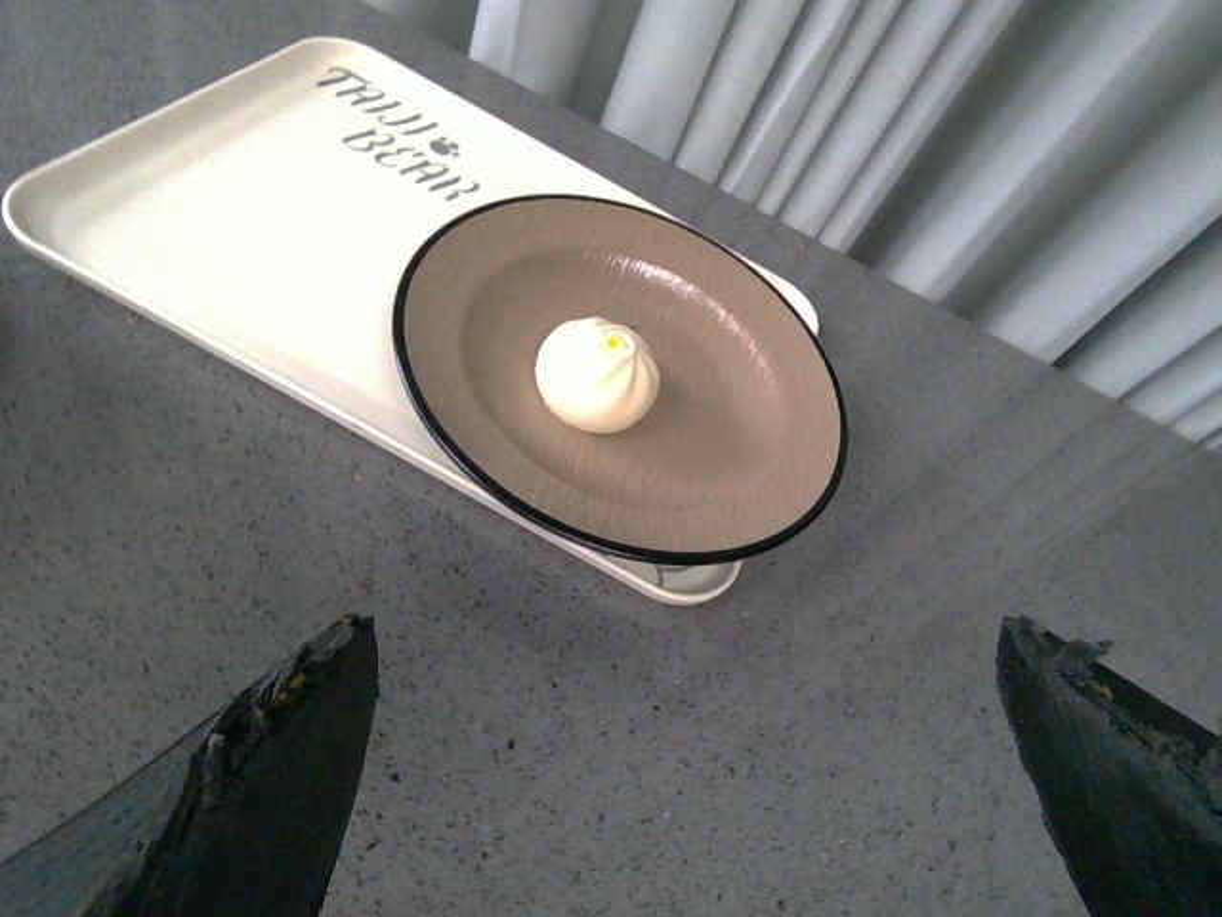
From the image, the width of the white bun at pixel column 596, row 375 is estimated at 2.3 inches.
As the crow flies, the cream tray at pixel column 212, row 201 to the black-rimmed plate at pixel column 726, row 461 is 11.8 inches.
